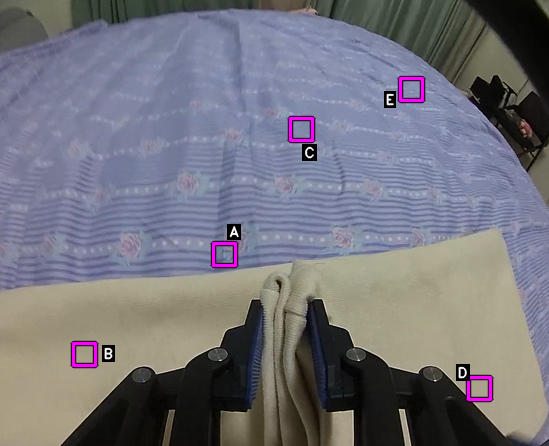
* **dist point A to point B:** 0.12m.
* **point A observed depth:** 0.18m.
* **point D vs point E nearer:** Point D.
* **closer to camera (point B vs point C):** Point B.
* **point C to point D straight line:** 0.31m.
